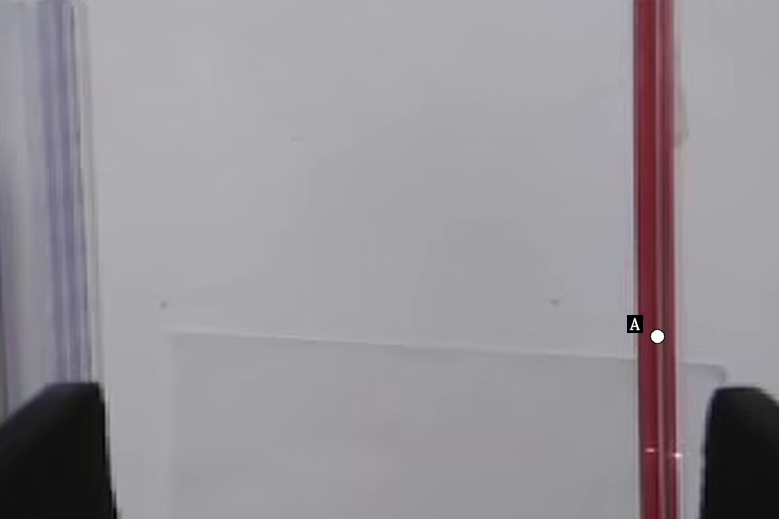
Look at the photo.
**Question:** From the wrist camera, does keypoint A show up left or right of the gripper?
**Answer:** Hmm, right.

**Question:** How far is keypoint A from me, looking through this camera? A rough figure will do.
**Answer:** Its depth is about 305 millimeters.

